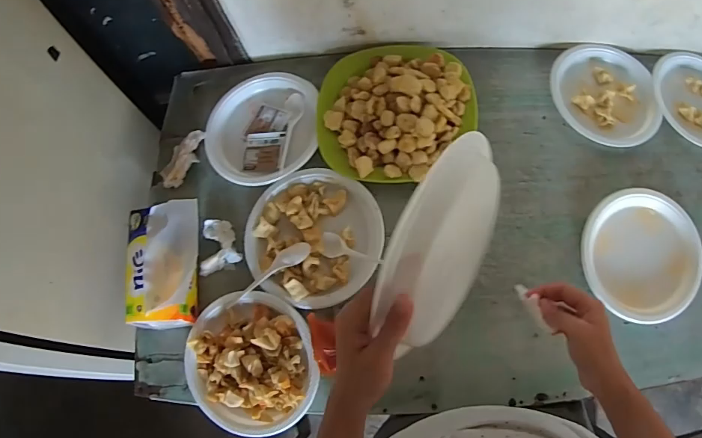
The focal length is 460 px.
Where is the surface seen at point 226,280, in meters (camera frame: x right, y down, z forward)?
(-0.193, 0.093, 0.685)

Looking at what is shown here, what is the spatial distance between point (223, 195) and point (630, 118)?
68.6cm

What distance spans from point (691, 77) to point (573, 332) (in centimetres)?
62.6

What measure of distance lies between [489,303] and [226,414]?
0.412m

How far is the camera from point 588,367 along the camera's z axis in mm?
364

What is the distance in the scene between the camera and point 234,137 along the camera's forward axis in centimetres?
75.6

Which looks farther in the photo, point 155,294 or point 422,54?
point 422,54

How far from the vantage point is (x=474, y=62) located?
29.28 inches

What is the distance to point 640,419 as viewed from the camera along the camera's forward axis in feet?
1.069

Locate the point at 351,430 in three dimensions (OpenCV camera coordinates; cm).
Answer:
(-0.5, 16.9, 34.2)

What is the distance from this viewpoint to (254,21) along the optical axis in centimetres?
70.4

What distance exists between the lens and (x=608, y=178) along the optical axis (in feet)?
2.101

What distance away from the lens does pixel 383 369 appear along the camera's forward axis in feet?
1.073

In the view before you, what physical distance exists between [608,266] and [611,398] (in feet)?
0.961

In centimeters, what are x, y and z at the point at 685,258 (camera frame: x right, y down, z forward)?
(49.8, 6.4, 56.0)

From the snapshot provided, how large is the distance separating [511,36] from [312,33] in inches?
13.25

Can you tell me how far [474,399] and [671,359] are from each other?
12.18 inches

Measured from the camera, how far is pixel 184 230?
65.6 centimetres

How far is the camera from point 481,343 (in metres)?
0.600
